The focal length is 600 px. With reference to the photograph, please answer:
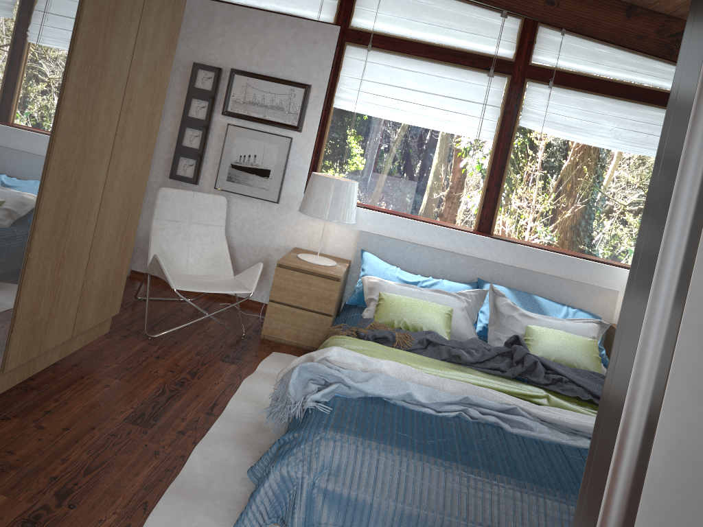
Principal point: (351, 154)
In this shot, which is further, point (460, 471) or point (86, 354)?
point (86, 354)

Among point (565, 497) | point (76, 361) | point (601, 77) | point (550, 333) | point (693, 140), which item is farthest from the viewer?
point (601, 77)

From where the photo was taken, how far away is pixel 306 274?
3816 millimetres

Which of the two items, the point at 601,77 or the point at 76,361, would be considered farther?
the point at 601,77

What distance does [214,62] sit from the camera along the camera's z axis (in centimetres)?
454

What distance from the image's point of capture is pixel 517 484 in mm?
2109

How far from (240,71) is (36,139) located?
7.96 ft

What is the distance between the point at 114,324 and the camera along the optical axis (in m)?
3.54

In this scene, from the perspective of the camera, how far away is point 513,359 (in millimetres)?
3115

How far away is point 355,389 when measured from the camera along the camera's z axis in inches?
97.6

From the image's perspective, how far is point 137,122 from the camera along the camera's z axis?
2843mm

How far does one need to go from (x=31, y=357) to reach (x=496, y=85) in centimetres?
339

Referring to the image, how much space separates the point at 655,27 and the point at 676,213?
458 centimetres

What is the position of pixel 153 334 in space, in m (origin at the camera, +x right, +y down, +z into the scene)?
(-1.17, 1.06, 3.53)

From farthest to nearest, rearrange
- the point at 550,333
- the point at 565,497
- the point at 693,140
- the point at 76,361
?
the point at 550,333
the point at 76,361
the point at 565,497
the point at 693,140

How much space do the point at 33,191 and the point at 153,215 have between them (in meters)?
1.75

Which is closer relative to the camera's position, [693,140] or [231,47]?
[693,140]

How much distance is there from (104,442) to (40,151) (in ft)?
3.79

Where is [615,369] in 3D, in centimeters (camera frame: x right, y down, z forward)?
(19, 15, 43)

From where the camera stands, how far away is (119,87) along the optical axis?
2601mm

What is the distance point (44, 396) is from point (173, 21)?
5.92 ft

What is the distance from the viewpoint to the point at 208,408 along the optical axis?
2782 mm

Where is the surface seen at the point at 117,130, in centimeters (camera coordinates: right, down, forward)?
(-104, -11, 266)
